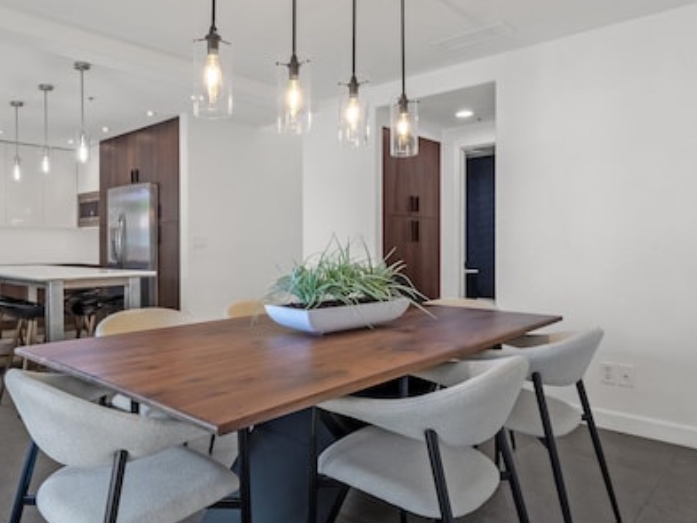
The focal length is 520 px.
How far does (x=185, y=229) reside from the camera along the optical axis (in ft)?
16.4

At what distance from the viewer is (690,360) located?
322 cm

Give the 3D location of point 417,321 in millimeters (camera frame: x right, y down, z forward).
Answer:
(287, 266, 2394)

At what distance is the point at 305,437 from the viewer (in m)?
1.83

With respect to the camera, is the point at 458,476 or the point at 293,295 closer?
the point at 458,476

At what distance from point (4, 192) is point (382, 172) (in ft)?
15.2

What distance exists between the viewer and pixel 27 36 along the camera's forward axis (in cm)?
272

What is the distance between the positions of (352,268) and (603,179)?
6.64ft

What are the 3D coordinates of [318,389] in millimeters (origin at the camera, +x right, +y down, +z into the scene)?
(-80, 300, 1234)

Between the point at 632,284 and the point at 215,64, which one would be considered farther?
the point at 632,284

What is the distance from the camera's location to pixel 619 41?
3.34 meters

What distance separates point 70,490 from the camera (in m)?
1.26

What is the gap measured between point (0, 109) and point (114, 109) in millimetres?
1083

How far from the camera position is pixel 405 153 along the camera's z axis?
2.72 metres

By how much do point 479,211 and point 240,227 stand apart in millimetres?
2693

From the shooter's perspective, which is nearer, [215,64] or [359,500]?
[215,64]

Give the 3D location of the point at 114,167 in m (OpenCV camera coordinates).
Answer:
(-2.86, -1.14, 5.87)

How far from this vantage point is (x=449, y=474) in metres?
1.52

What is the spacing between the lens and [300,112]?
7.41 ft

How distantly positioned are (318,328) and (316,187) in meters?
2.88

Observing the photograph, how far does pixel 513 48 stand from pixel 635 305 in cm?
181

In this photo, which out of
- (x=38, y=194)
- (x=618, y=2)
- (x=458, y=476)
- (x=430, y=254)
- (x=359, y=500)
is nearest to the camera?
(x=458, y=476)

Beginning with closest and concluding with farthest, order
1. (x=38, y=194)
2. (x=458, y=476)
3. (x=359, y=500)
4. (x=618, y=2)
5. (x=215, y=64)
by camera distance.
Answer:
(x=458, y=476), (x=215, y=64), (x=359, y=500), (x=618, y=2), (x=38, y=194)
